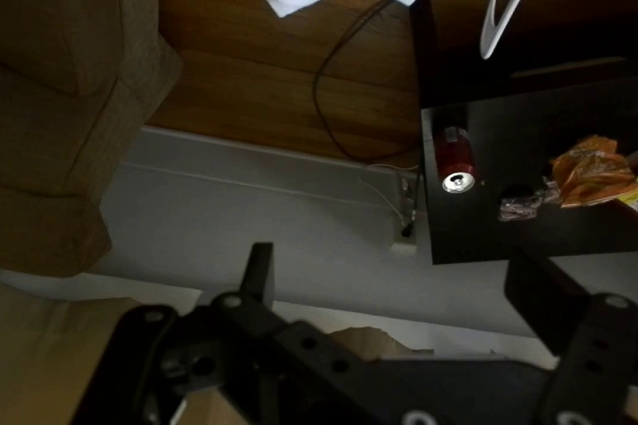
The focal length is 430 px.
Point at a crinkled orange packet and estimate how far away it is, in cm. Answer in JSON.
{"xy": [595, 177], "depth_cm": 77.2}
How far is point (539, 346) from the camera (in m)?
1.138
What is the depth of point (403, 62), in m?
1.229
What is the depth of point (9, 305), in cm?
88.8
